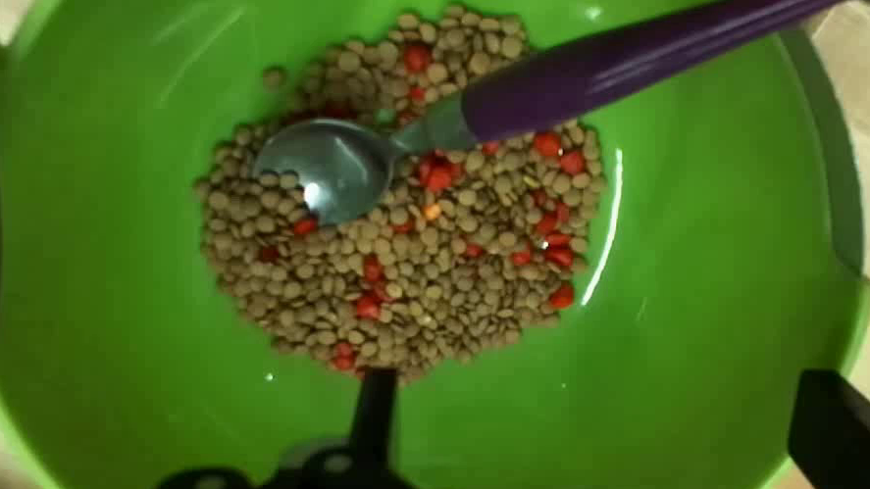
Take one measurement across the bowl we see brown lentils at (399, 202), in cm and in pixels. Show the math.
Actual size ≈ 11.9 cm
Edges: (215, 279), (586, 124)
Size in pixels = √((586 − 215)² + (279 − 124)²) = 402 px
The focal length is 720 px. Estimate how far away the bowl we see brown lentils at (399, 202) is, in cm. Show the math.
Distance = focal length × actual size / size in pixels = 720 × 11.9 / 402 = 21.3 cm
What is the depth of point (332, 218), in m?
0.212
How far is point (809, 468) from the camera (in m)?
0.153
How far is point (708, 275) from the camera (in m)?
0.202
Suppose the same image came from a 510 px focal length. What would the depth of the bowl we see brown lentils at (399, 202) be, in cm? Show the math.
Distance = focal length × actual size / size in pixels = 510 × 11.9 / 402 = 15.1 cm
